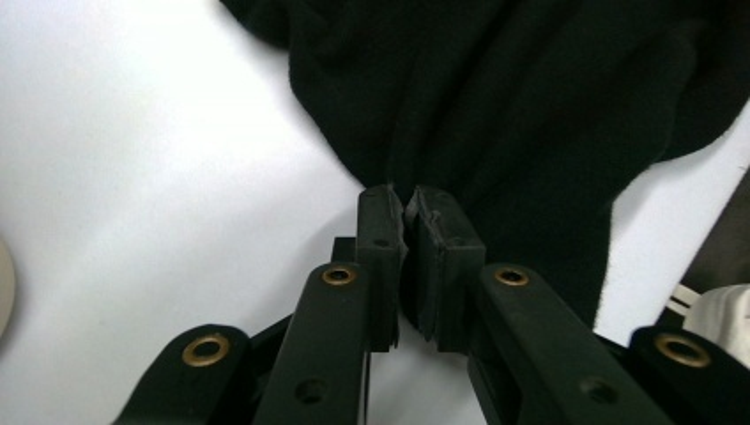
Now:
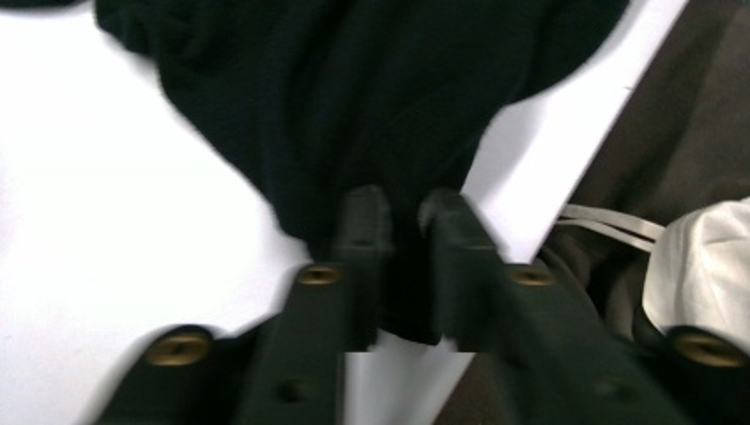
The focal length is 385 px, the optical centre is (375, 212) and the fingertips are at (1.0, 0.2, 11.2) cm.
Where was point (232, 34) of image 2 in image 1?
[368, 39]
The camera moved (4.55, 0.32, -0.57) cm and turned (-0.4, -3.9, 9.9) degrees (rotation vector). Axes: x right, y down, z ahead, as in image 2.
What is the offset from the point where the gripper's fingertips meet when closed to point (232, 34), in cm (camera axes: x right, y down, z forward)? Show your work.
Same point in image 1: (368, 39)
Lens distortion: small
With the camera's turn undone = (368, 39) rotated by (0.4, 3.9, -9.9) degrees = (364, 38)
Shift in x = 364 - 232 = 132 px
Pixels from centre = 364 - 375 = -11 px
Depth = (focal length * move right - pixels from centre * move ahead) / shift = (385 * 4.55 - (-11) * (-0.57)) / 132 = (1751.75 - 6.27) / 132 = 1745.48 / 132 = 13.2 cm
Right of the camera = (x - centre x) * depth / focal length = (232 - 375) * 13.2 / 385 = -4.9 cm
Down from the camera = (y - centre y) * depth / focal length = (34 - 212) * 13.2 / 385 = -6.1 cm
Offset = (right, down, depth) - fingertips = (-4.9, -6.1, 13.2) - (1.0, 0.2, 11.2) = (-5.9, -6.3, 2.0) cm
Between the fingers? no
